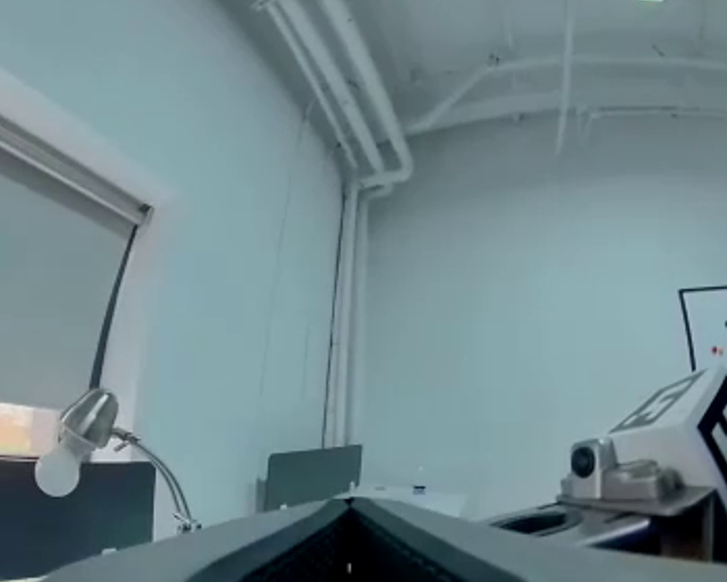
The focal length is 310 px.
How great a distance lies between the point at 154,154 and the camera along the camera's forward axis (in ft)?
2.727

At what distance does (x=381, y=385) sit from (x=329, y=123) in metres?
1.674

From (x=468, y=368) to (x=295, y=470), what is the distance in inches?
44.13

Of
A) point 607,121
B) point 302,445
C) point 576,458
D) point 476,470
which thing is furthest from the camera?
point 607,121

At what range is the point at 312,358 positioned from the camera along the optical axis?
155.0cm

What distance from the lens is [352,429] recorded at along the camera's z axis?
163.3 centimetres

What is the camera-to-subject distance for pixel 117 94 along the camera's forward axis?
2.314ft

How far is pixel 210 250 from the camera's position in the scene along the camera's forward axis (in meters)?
1.018

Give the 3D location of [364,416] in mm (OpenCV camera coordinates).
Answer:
(8, 753, 1775)

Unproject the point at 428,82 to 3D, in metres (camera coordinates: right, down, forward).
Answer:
(0.500, -1.632, 2.263)

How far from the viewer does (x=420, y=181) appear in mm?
2363

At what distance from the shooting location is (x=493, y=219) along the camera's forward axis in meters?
2.055

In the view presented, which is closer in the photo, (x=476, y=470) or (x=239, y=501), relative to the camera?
(x=239, y=501)

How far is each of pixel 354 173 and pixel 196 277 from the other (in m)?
1.538

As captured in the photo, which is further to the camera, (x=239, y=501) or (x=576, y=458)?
(x=239, y=501)

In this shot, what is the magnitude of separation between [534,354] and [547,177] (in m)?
1.295

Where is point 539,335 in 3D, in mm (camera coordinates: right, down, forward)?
(1019, 233, 1674)

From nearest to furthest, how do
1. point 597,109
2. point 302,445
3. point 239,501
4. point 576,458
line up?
point 576,458 < point 239,501 < point 302,445 < point 597,109

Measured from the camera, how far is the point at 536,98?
189.5 cm

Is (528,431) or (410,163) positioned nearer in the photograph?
(528,431)

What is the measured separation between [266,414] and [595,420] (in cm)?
169.4

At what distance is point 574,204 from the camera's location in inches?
75.68

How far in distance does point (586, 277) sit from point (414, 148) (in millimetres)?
1640
